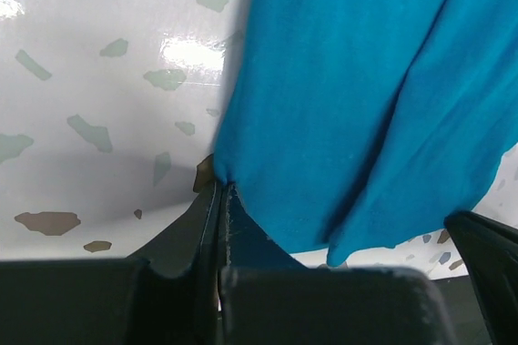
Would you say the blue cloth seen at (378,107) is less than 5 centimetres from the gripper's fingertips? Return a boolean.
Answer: False
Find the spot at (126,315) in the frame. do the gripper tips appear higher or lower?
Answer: Higher
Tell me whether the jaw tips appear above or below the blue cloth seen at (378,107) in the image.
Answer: Below
